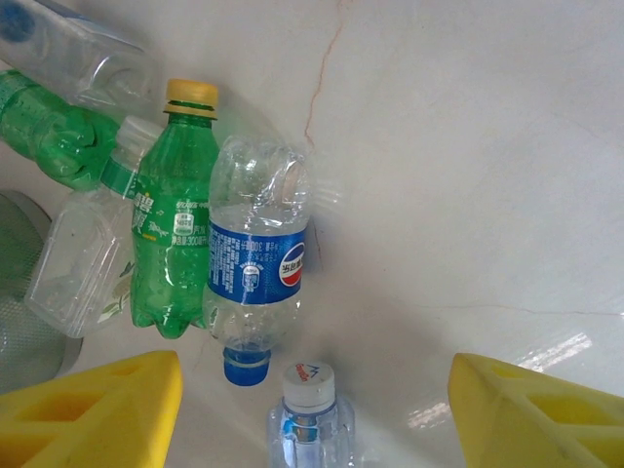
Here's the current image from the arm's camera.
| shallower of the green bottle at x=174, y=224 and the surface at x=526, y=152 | The surface at x=526, y=152. |
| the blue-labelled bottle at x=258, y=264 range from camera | 21 cm. |
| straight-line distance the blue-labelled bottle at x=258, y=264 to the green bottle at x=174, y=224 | 6 cm. |
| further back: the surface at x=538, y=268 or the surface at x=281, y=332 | The surface at x=281, y=332. |
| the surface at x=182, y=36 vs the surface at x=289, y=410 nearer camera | The surface at x=289, y=410. |
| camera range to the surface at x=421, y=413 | 23 cm. |
